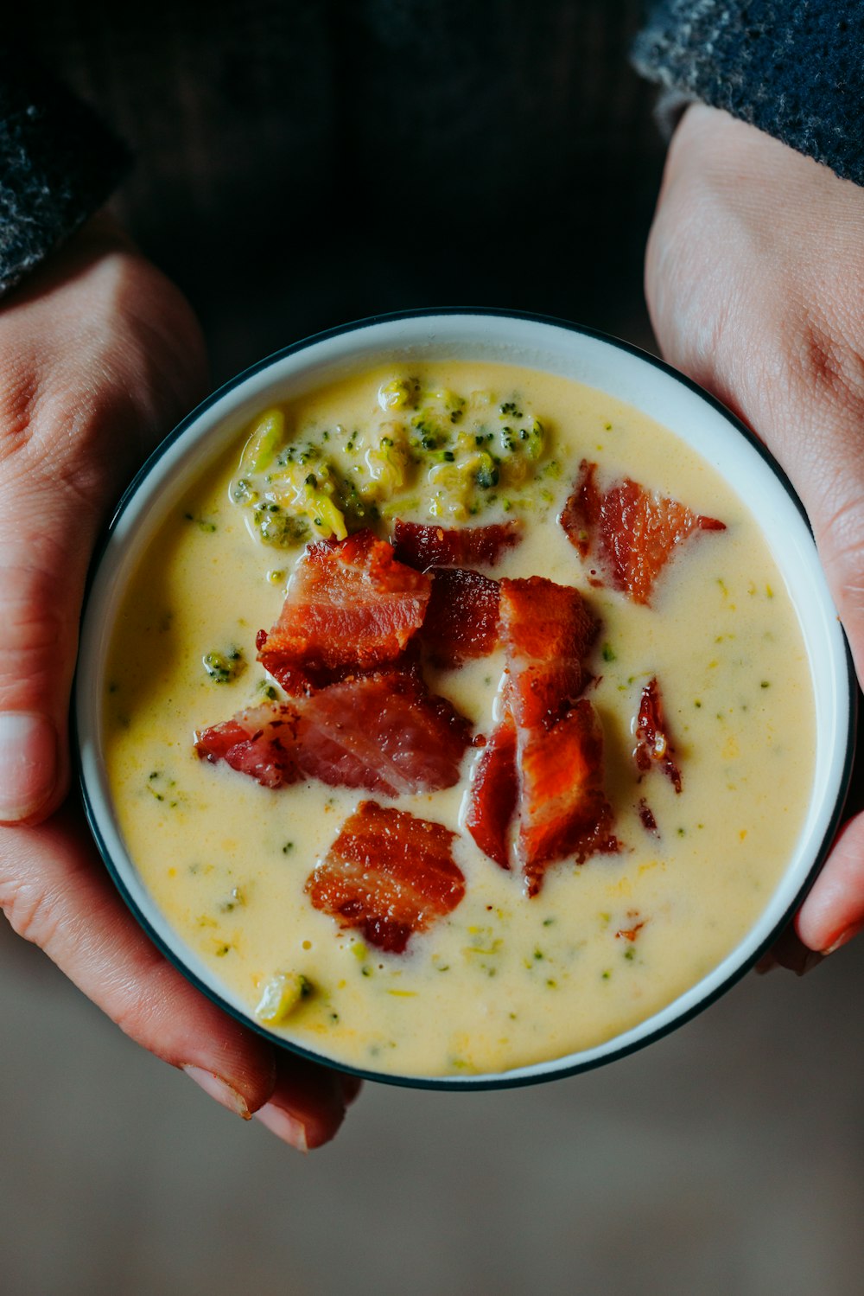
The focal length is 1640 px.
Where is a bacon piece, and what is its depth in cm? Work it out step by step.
Pixel: (561, 794)
Endpoints: (535, 895), (579, 700)
Size in pixels = √((579 − 535)² + (895 − 700)²) = 200 px
Real size ≈ 3.6 cm
Depth = focal length × real size / size in pixels = 1640 × 3.6 / 200 = 29.5 cm
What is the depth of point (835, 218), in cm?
33.4
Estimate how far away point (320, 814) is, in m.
0.302
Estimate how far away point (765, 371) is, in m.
0.322
